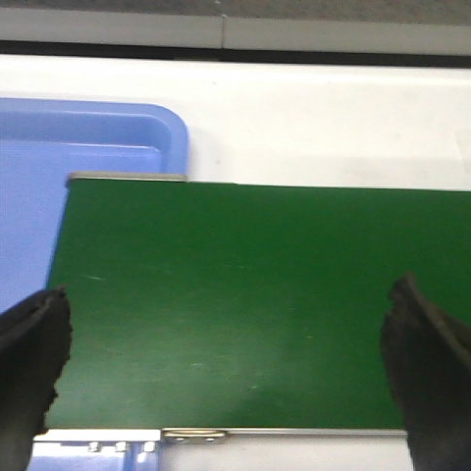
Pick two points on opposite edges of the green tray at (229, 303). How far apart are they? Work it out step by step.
Actual span ≈ 14.6 cm
Opposite edges: (297, 427), (298, 187)
Span in pixels = sqrt((298 - 297)^2 + (427 - 187)^2) = 240 px
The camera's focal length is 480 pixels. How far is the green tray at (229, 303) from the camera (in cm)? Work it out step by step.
Distance from the camera = focal length * actual span / span in pixels = 480 * 14.6 / 240 = 29.2 cm
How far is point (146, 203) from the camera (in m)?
0.311
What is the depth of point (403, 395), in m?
0.101
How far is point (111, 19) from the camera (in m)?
0.427
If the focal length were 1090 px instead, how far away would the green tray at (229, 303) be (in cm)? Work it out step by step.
Distance from the camera = focal length * actual span / span in pixels = 1090 * 14.6 / 240 = 66.3 cm
